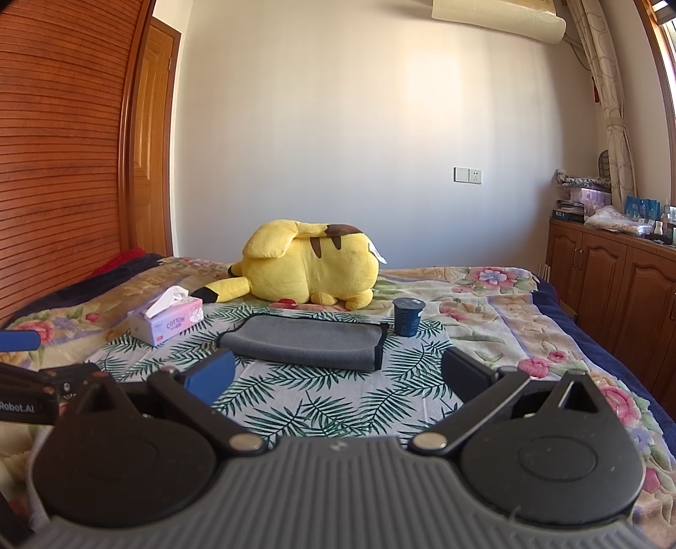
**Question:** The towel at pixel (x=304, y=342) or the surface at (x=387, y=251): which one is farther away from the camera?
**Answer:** The surface at (x=387, y=251) is more distant.

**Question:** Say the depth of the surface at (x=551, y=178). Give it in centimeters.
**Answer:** Depth: 152.2 cm.

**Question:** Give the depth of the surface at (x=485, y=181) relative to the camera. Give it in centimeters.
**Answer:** The depth is 161.1 cm.

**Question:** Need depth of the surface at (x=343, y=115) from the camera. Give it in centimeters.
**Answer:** That's 162.4 cm.

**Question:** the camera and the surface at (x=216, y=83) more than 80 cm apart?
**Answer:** yes

